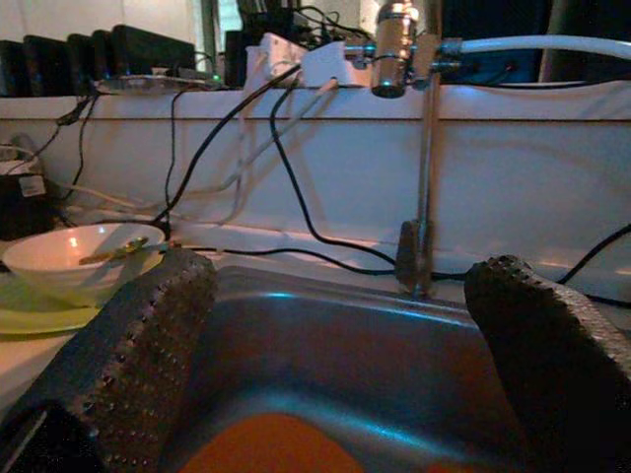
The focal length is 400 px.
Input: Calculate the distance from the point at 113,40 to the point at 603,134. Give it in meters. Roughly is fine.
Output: That's roughly 0.70 m.
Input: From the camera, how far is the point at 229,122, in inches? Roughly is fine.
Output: It's about 21 in away.
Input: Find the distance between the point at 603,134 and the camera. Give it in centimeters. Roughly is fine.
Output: The depth is 39 cm.
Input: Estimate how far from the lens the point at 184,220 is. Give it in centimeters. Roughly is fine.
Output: 63 cm, roughly.
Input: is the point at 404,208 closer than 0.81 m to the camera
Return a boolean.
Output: True
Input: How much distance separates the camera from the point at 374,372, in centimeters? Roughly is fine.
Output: About 46 cm.
